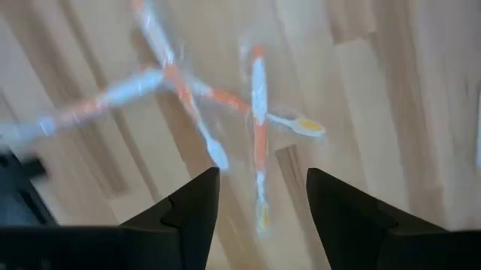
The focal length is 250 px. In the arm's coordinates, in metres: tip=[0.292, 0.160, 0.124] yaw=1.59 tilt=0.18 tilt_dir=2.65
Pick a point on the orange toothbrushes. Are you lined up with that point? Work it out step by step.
Orange toothbrushes: at (257, 139)
Where the gripper would land: (239, 126)
Error right in the image ≈ 0.018 m
Error up in the image ≈ -0.013 m
Image right, in the arm's axes = (cos(yaw), sin(yaw)) = (cos(1.59), sin(1.59)) = (-0.019, 1.000)
Image up, in the arm's axes = (-sin(yaw), cos(yaw)) = (-1.000, -0.019)
Move = error right * image right + error up * image up = 0.018 * (-0.019, 1.000) + (-0.013) * (-1.000, -0.019) = (0.013, 0.018) m
Target = tip + move = (0.292, 0.160) + (0.013, 0.018) = (0.305, 0.178) m
Distance to move = sqrt(0.013^2 + 0.018^2) = 0.022 m
Lined up (within 0.02 m)? 0.022 >= 0.02, so no
